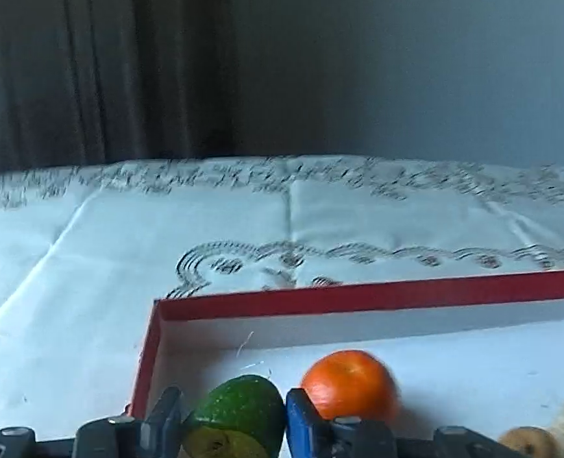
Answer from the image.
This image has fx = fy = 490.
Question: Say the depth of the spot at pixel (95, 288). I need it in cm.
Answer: 32.0

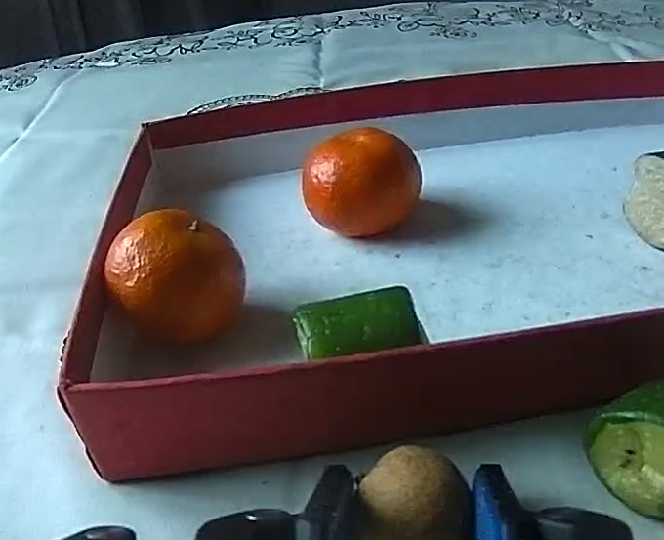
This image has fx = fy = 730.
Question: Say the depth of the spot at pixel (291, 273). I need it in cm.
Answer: 26.0

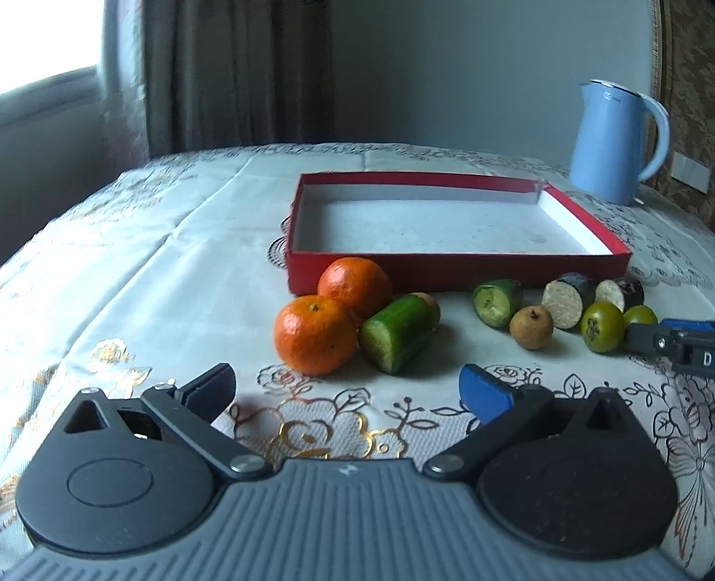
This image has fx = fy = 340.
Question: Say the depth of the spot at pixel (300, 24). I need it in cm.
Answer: 96.1

